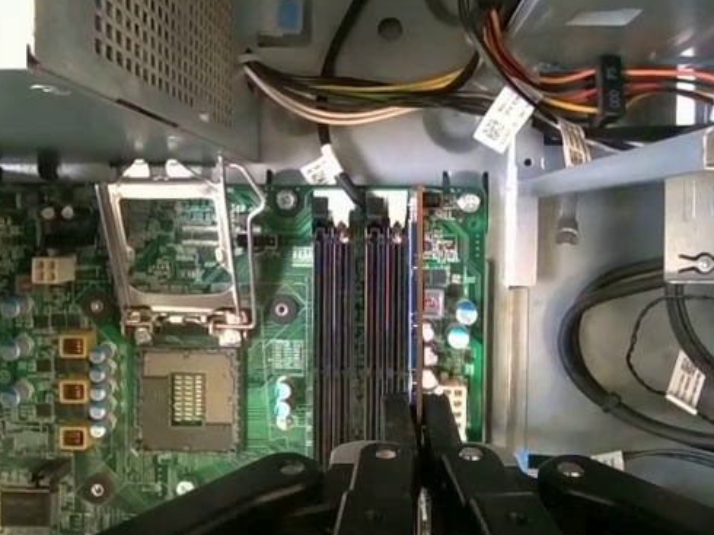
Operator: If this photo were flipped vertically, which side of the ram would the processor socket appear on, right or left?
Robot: left
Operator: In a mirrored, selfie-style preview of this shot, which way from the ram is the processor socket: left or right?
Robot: right
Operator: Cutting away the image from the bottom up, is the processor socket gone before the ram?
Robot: yes
